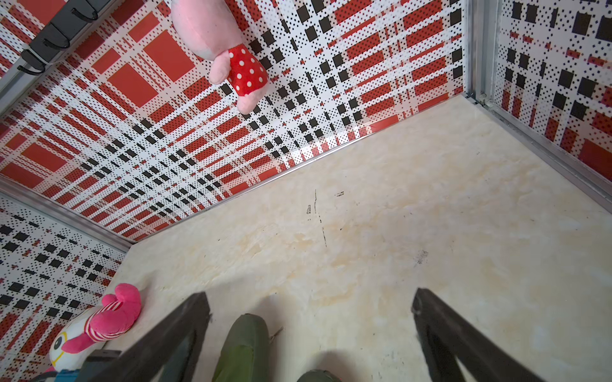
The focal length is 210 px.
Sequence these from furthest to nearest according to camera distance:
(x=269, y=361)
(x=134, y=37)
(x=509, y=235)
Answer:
(x=134, y=37), (x=269, y=361), (x=509, y=235)

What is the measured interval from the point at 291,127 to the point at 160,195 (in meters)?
0.483

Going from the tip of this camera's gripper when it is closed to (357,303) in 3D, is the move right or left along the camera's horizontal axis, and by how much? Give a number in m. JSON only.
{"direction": "right", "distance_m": 0.072}

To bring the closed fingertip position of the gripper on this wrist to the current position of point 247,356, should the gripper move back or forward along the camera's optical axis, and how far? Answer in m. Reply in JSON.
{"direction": "forward", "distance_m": 0.186}

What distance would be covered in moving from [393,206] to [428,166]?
102mm

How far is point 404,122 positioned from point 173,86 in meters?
0.540

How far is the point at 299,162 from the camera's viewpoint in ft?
2.065

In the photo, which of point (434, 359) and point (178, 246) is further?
point (178, 246)

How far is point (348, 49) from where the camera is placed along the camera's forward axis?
0.444m

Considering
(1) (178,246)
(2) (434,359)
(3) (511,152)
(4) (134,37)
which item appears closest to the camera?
(2) (434,359)

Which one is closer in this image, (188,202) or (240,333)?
(240,333)

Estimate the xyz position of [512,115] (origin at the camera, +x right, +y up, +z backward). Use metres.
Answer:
(0.386, 0.128, -0.404)

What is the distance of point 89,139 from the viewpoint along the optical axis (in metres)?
0.550

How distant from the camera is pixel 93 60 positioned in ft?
1.432

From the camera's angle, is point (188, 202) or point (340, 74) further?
point (188, 202)

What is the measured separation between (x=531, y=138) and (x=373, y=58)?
0.314 m

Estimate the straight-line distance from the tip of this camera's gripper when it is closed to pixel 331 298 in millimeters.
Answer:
270

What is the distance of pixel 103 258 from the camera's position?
765 millimetres

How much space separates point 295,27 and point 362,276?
0.442 m

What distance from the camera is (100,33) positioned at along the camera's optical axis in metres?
0.409

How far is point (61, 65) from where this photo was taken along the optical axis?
0.437m

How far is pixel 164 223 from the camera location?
776 millimetres

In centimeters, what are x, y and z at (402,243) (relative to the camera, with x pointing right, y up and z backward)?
(15.0, -8.1, -33.9)

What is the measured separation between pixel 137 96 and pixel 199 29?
284mm

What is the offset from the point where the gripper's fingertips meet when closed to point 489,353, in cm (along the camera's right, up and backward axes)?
(5.2, 0.6, 3.3)

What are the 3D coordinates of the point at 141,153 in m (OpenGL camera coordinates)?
(-0.456, 0.088, -0.588)

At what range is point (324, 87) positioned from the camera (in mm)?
497
